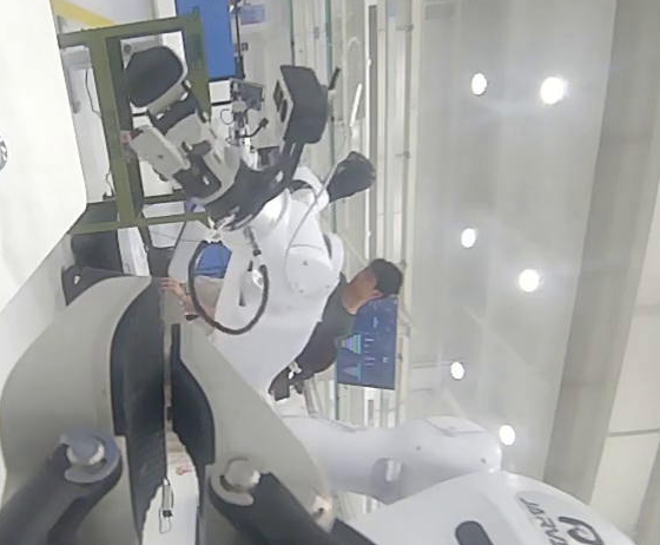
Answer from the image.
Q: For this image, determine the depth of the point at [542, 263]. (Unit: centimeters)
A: 503.5 centimeters, roughly.
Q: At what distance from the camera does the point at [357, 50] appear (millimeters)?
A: 5715 millimeters.
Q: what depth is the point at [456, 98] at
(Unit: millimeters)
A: Around 5592 millimeters.
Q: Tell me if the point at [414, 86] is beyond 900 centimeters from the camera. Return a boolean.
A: false
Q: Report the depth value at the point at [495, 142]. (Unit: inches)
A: The point at [495, 142] sits about 209.0 inches away.
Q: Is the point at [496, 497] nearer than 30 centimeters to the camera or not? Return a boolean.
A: false
